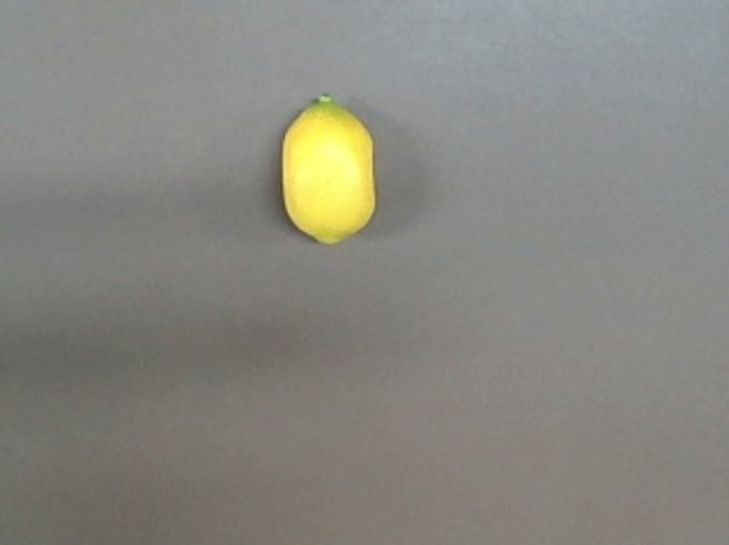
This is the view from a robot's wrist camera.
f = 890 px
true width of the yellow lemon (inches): 2.1
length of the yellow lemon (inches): 3.6
